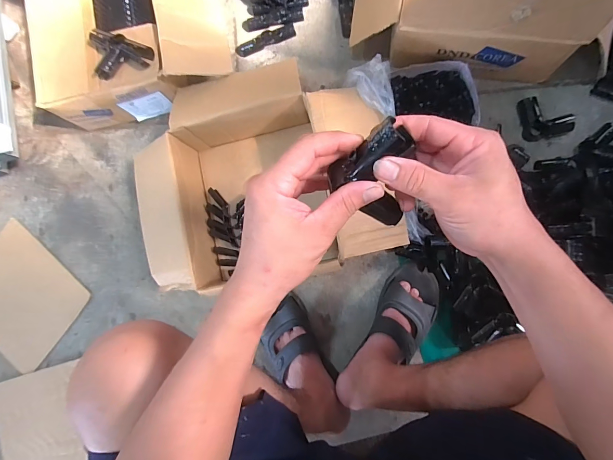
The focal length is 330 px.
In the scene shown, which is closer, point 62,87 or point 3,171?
point 62,87

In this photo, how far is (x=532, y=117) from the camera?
647 mm

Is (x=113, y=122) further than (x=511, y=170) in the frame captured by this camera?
Yes

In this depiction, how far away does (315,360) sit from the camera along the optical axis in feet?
2.069

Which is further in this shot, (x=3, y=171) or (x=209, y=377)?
(x=3, y=171)

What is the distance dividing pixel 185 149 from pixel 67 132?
0.373 meters

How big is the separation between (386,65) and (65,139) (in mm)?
781

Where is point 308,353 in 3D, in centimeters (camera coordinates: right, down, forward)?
(0.3, 24.1, 63.6)

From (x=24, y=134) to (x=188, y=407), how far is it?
92.6cm

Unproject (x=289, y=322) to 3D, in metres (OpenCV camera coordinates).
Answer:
(-0.035, 0.189, 0.664)

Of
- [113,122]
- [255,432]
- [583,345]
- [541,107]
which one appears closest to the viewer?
[583,345]

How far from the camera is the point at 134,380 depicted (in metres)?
0.309

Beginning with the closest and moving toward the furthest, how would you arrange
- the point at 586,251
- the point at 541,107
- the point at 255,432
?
the point at 255,432
the point at 586,251
the point at 541,107

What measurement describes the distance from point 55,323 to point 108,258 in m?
0.203

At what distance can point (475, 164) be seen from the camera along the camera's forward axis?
249 mm

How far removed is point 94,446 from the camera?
315mm

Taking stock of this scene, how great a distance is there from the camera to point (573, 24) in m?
0.500

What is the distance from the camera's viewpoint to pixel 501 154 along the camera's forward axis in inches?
9.67

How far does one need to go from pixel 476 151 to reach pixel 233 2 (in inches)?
30.79

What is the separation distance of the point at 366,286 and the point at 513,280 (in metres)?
0.436

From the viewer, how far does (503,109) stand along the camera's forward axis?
675 mm

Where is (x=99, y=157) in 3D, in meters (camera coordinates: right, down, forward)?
(-0.503, -0.175, 0.793)

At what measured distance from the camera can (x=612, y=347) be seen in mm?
234
